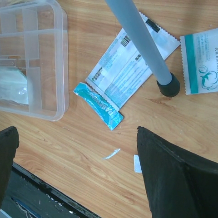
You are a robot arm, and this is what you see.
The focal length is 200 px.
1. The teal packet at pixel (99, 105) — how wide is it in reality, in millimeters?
20 millimeters.
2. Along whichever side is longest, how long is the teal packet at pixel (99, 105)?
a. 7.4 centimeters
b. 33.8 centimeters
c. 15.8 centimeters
a
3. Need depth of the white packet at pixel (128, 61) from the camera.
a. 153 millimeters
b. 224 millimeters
b
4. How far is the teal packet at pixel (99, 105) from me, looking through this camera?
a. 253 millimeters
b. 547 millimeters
a
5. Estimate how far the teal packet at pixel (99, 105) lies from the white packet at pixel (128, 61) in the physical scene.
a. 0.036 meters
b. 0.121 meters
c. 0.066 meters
c
